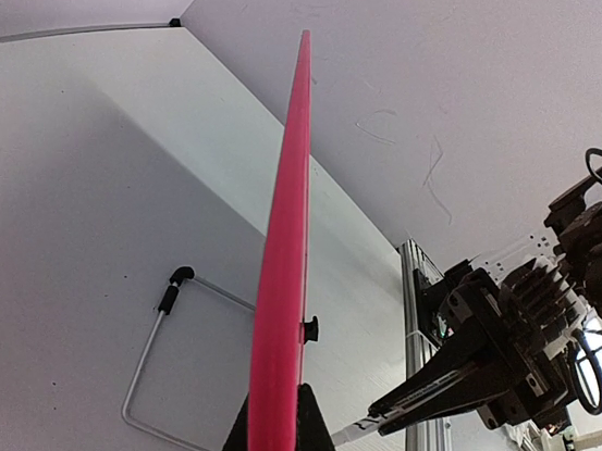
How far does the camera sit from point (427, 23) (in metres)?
0.62

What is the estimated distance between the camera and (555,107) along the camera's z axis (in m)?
0.63

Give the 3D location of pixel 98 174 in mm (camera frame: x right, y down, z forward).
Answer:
(-192, -48, 313)

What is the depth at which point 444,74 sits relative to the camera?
2.174 ft

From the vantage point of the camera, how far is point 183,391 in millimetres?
258

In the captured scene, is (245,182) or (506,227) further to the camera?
(506,227)

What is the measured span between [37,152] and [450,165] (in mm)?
735

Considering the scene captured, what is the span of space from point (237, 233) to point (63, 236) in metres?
0.21

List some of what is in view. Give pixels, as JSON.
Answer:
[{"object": "wire stand", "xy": [143, 360]}]

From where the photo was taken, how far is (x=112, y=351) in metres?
0.23

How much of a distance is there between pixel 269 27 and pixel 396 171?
1.331ft

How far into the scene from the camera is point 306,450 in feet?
0.22

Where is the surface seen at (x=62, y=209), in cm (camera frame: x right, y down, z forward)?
(-19.7, -1.2, 26.3)

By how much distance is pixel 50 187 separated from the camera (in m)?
0.26

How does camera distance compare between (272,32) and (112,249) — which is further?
(272,32)

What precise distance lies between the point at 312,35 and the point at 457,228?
1.740 feet

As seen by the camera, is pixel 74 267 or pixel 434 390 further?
pixel 74 267

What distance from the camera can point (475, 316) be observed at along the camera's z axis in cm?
20.4
